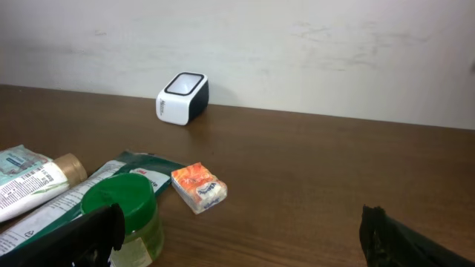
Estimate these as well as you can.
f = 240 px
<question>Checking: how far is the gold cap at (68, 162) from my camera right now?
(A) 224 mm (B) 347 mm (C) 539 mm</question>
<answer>(B)</answer>
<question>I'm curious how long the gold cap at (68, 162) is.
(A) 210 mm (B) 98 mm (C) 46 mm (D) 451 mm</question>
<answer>(C)</answer>
